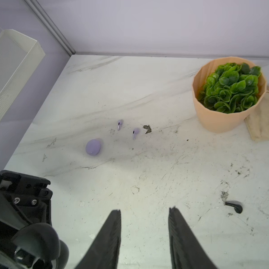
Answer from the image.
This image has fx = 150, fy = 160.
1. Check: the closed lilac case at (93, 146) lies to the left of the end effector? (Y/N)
Y
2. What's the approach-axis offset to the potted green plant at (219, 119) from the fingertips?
22.6 cm
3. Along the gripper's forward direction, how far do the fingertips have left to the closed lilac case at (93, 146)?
35.2 cm
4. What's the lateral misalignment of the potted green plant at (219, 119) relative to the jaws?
Right 16.2 cm
